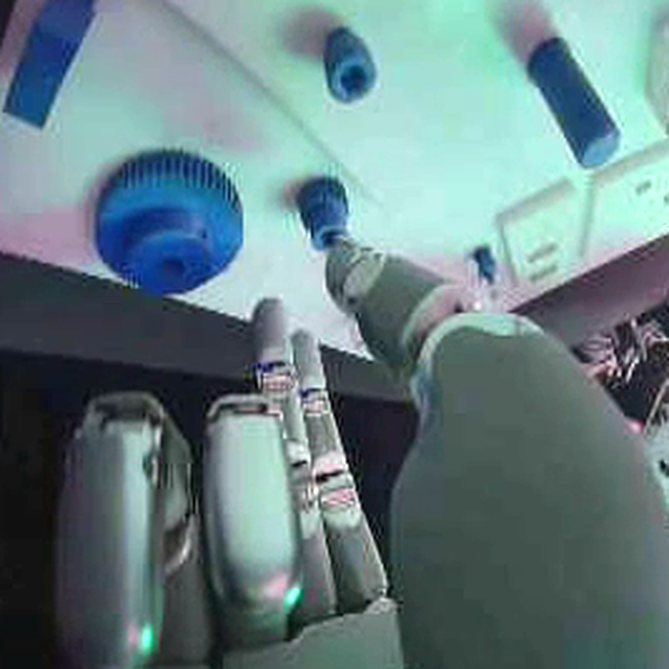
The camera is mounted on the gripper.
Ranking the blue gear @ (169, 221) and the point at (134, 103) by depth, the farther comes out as the blue gear @ (169, 221).
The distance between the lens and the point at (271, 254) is 18 centimeters.
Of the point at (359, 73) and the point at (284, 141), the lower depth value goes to the point at (359, 73).
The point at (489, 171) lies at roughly 15 centimeters from the camera.
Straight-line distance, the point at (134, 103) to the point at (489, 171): 15 centimeters.
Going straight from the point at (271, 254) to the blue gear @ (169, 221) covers 7 centimeters.
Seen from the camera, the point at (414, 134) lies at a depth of 12 centimeters.
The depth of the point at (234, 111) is 11 centimeters.
